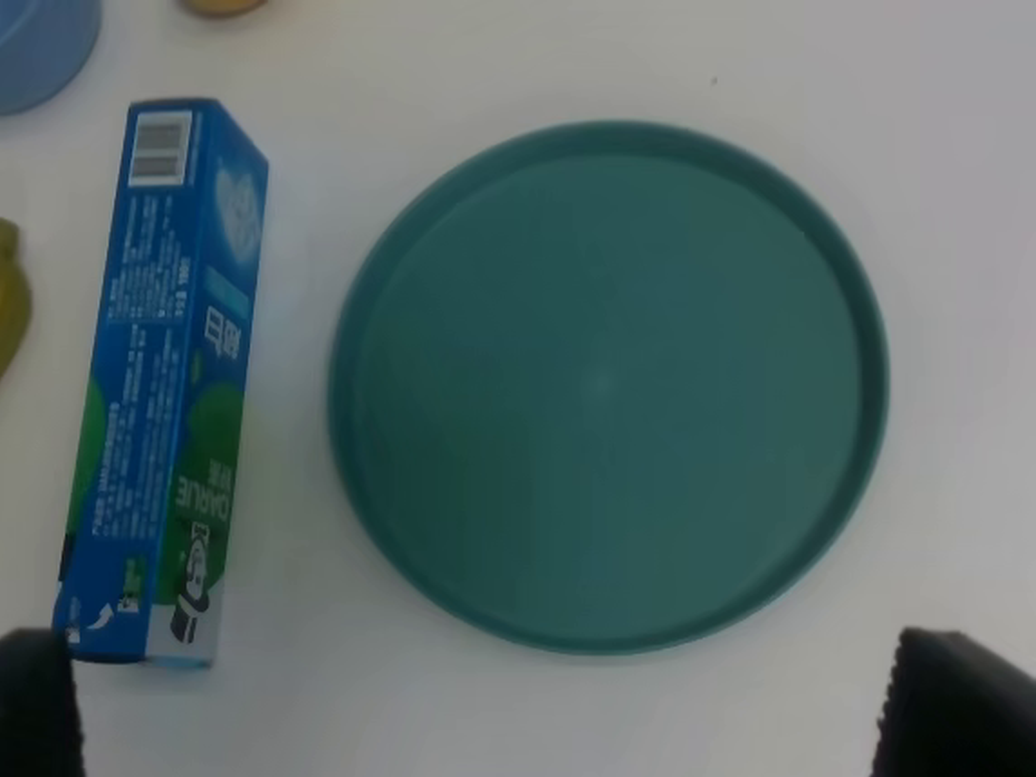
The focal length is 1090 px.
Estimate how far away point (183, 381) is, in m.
0.44
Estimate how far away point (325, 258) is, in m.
0.50
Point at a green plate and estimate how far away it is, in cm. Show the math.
Pixel: (607, 402)
Opposite edges: (330, 388), (886, 388)
Apparent size = 886 - 330 = 556 px
Actual size ≈ 22.6 cm
Depth = focal length · actual size / apparent size = 1090 · 22.6 / 556 = 44.3 cm
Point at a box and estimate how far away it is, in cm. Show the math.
Pixel: (143, 551)
Opposite edges: (131, 659), (197, 100)
Apparent size = √((197 - 131)² + (659 - 100)²) = 563 px
Actual size ≈ 23.5 cm
Depth = focal length · actual size / apparent size = 1090 · 23.5 / 563 = 45.5 cm
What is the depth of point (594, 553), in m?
0.44
